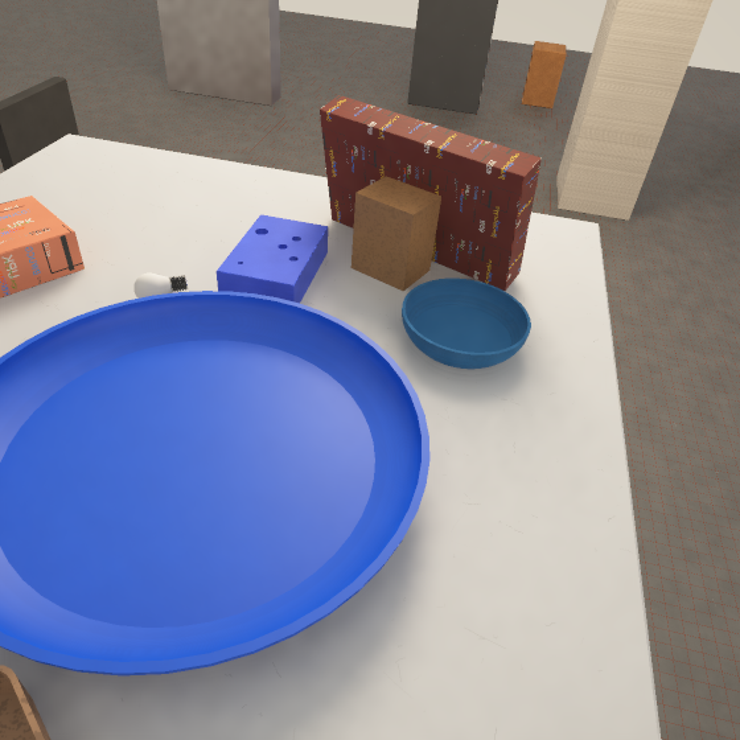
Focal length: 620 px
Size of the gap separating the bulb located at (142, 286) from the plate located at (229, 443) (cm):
2
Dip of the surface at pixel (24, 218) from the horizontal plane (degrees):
0
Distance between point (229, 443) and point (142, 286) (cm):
16
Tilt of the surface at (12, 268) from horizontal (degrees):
90
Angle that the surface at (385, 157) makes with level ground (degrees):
78
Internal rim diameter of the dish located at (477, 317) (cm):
9
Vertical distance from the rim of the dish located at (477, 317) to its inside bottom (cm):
2
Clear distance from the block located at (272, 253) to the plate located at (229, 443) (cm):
2
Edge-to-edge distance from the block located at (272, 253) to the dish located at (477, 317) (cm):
8
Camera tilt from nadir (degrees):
49
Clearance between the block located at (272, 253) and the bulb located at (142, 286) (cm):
2
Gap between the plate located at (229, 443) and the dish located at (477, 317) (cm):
3
